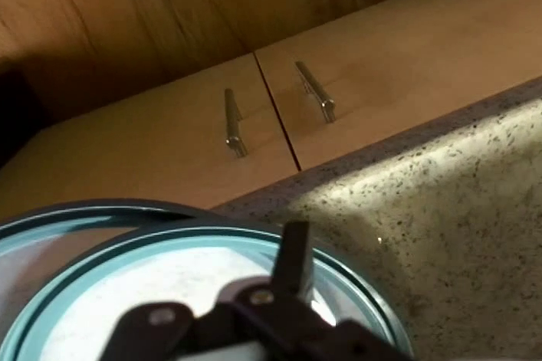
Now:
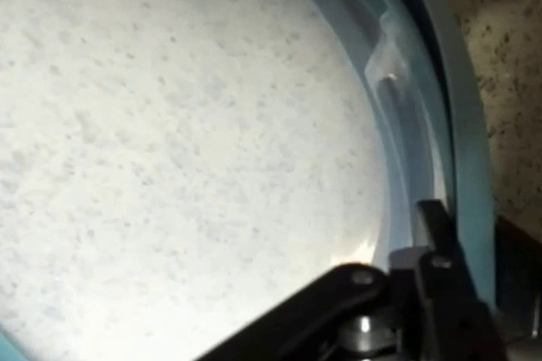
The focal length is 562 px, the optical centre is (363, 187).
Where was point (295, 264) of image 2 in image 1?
out of view
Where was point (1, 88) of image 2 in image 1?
[81, 346]
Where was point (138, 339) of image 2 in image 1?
out of view
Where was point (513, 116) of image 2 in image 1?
hidden
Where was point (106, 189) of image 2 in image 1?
out of view
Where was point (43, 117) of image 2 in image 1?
out of view
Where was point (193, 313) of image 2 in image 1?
out of view
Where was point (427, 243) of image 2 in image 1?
on the gripper
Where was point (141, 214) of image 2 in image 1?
out of view
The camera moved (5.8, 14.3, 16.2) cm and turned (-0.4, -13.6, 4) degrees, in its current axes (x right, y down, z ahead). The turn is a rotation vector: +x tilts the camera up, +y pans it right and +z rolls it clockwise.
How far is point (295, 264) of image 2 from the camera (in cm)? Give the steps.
Match in image 1: out of view, so can't triangulate
Estimated depth ≈ 24.9 cm
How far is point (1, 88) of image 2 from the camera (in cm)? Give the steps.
Match in image 1: (81, 346)
Lens distortion: small
Corrected for the turn = (81, 346) rotated by (0.4, 13.6, -4) degrees = (243, 342)
Shift in y = 342 − 88 = 254 px
Pixels from centre = 342 − 187 = 155 px
Depth = (focal length × move down − pixels from centre × move ahead) / shift = (562 × 14.3 − 155 × 16.2) / 254 = (8036.6 − 2511) / 254 = 5525.6 / 254 = 21.8 cm
